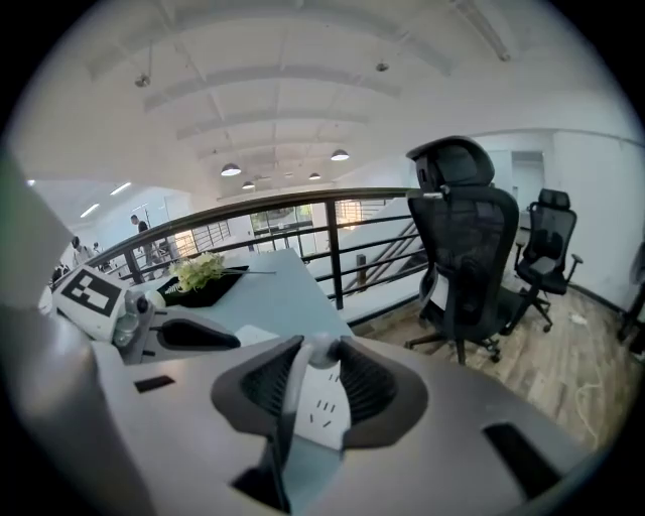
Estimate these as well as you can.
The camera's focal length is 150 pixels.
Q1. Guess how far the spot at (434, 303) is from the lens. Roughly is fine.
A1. 64 centimeters

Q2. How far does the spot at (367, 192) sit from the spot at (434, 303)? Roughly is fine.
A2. 78 centimeters

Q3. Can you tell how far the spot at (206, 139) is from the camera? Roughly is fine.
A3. 295 centimeters

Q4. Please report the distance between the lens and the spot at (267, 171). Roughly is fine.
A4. 519 centimeters

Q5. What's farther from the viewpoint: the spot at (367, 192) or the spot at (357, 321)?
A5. the spot at (357, 321)

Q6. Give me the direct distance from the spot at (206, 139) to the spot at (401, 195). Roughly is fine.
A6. 526 centimeters

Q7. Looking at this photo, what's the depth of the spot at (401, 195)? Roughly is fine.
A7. 106 centimeters

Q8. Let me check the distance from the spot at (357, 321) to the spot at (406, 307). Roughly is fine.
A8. 53 centimeters

